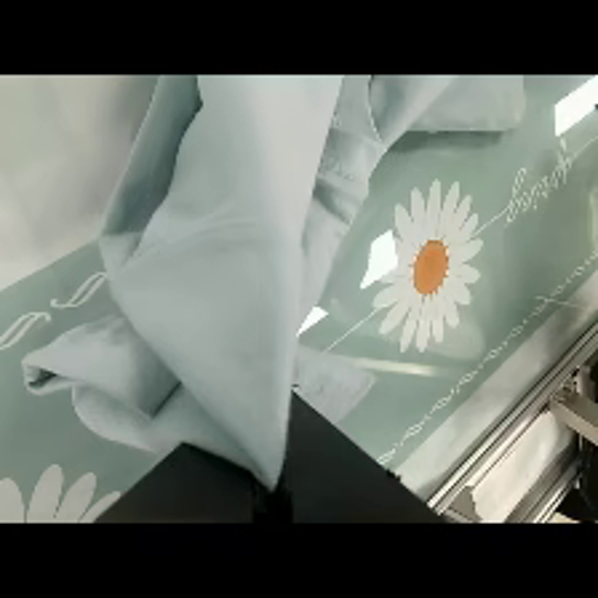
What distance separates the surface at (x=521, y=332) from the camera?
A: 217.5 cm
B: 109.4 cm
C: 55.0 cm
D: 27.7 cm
C
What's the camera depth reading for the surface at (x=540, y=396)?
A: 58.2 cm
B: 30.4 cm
A
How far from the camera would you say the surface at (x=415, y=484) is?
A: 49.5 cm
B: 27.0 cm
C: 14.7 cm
A
